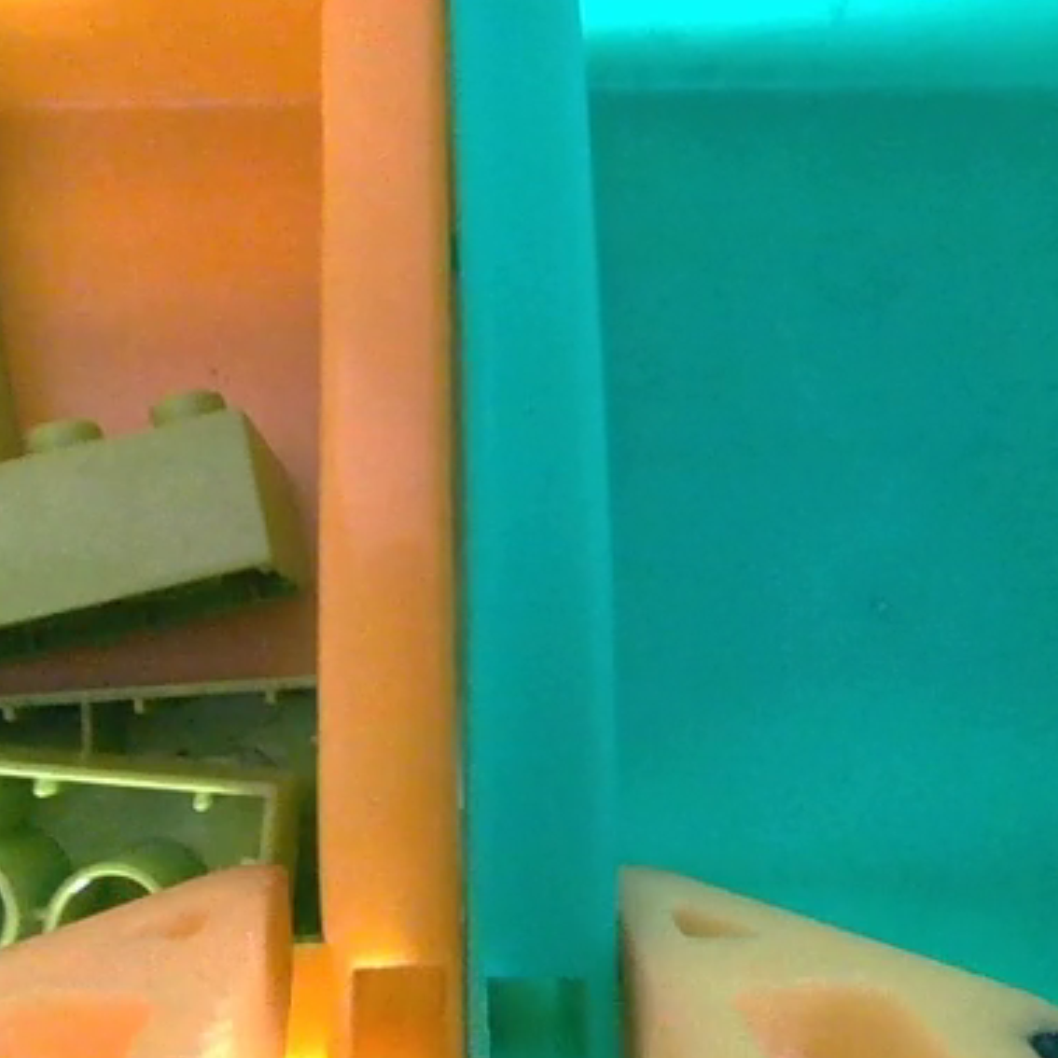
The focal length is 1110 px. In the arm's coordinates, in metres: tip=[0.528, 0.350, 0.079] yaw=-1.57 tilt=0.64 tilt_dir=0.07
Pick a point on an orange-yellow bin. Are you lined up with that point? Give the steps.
Orange-yellow bin: pixel (174, 20)
Where the gripper would land if lowered vertically: (441, 923)
Offset right in the image ~ -0.037 m
Offset up in the image ~ 0.110 m
Image right, in the arm's axes = (cos(yaw), sin(yaw)) = (cos(-1.57), sin(-1.57)) = (0.001, -1.000)
Image up, in the arm's axes = (-sin(yaw), cos(yaw)) = (1.000, 0.001)
Move = offset right * image right + offset up * image up = -0.037 * (0.001, -1.000) + 0.110 * (1.000, 0.001) = (0.110, 0.037) m
Goal = tip + move = (0.528, 0.350) + (0.110, 0.037) = (0.638, 0.387) m
Distance to move = sqrt(0.110**2 + 0.037**2) = 0.116 m
Lined up (within 0.02 m)? 0.116 >= 0.02, so no
